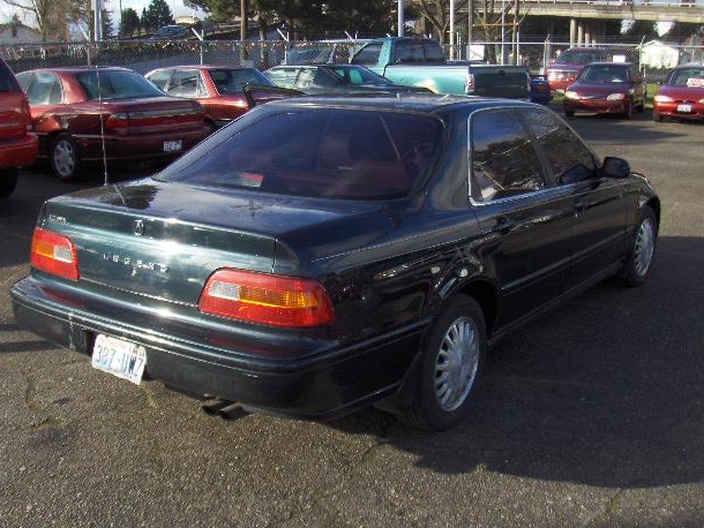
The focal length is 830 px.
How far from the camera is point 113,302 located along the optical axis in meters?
3.57

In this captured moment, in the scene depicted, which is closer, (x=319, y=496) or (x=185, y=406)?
(x=319, y=496)

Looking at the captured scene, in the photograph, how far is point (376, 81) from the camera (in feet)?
53.3

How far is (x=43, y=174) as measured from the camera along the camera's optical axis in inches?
457

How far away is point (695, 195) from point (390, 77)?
925 centimetres

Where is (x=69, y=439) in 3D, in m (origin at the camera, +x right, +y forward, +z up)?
(-1.29, 3.79, -0.80)

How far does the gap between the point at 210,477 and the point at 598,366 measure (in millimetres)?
2397

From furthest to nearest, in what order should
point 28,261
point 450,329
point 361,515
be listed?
point 28,261, point 450,329, point 361,515

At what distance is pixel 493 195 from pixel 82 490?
2.39 m

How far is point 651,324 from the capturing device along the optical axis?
18.0ft

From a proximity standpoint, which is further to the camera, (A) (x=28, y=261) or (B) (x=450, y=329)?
(A) (x=28, y=261)

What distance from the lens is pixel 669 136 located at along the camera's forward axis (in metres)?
17.9

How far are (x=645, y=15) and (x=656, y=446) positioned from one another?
8249 cm

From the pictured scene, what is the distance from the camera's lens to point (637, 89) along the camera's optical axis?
73.2 ft

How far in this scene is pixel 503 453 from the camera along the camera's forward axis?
12.2 feet

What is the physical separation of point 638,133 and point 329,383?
1686 cm

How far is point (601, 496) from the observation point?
11.1 feet

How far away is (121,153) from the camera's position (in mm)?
10295

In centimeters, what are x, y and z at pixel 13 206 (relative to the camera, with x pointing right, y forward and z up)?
(-376, 919, 63)

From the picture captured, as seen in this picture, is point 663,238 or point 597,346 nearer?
point 597,346

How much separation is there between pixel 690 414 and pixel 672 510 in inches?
39.0

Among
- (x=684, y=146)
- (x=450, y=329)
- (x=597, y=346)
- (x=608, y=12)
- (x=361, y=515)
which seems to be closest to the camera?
(x=361, y=515)

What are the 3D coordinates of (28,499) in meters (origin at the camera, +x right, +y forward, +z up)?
(-1.28, 3.29, -0.94)
